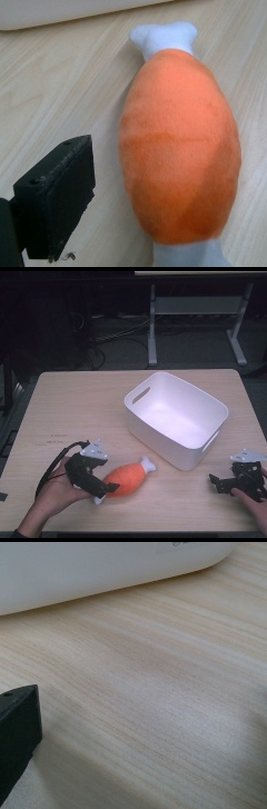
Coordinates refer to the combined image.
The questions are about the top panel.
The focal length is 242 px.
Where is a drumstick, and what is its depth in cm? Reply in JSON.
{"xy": [179, 144], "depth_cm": 13.1}
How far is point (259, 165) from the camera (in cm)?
18.5
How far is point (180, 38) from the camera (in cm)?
17.4
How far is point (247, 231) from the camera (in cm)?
16.8
